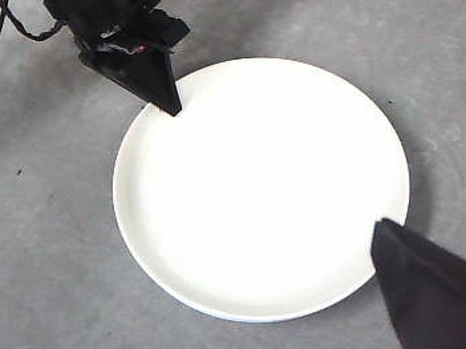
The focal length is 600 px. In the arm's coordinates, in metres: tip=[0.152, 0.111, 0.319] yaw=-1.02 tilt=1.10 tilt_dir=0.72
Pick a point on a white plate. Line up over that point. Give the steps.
White plate: at (260, 189)
Going straight down, the gripper lands: below the image
Gap right in the image ≈ -0.004 m
Gap up in the image ≈ 0.177 m
Image right, in the arm's axes = (cos(yaw), sin(yaw)) = (cos(-1.02), sin(-1.02)) = (0.523, -0.852)
Image up, in the arm's axes = (-sin(yaw), cos(yaw)) = (0.852, 0.523)
Move = gap right * image right + gap up * image up = -0.004 * (0.523, -0.852) + 0.177 * (0.852, 0.523) = (0.149, 0.096) m
Goal = tip + move = (0.152, 0.111) + (0.149, 0.096) = (0.301, 0.207) m
Distance to move = sqrt(0.149^2 + 0.096^2) = 0.177 m
Lined up before the move (within 0.02 m)? 0.177 >= 0.02, so no
